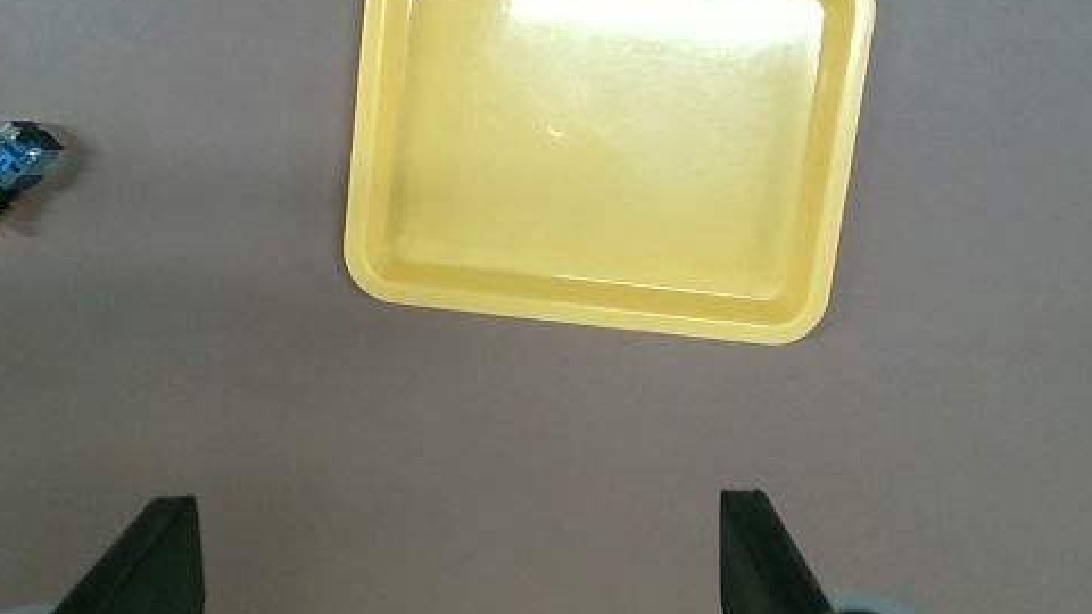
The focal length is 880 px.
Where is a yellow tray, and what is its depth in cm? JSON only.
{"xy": [608, 117], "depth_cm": 61.0}
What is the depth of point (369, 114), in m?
0.591
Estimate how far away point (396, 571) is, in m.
0.657
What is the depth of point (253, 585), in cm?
66.1
